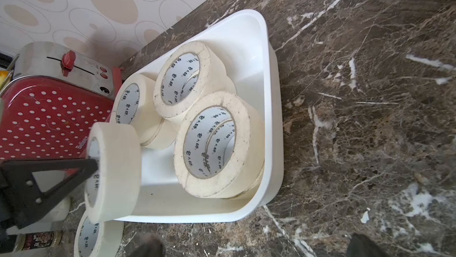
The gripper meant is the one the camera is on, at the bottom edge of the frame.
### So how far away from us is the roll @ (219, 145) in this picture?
approx. 28 cm

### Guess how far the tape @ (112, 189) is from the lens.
approx. 21 cm

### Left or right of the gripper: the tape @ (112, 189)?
left

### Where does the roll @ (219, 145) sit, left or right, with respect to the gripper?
left

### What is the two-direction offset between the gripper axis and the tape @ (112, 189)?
left 16 cm, then down 6 cm

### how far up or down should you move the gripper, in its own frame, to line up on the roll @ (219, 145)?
down 5 cm

